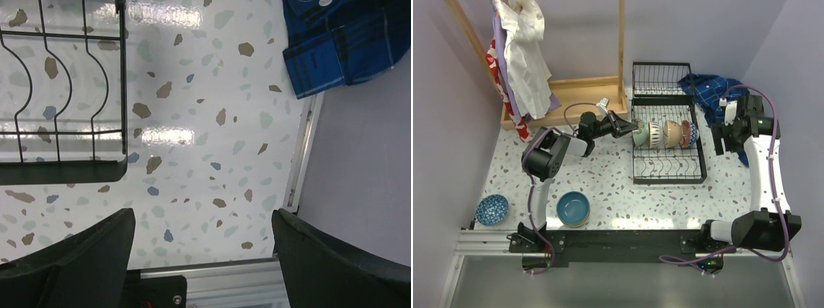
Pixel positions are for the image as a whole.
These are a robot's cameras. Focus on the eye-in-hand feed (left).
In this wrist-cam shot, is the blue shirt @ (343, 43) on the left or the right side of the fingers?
right
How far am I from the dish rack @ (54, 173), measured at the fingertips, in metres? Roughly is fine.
0.20 metres
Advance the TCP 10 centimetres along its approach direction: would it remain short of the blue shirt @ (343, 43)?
yes
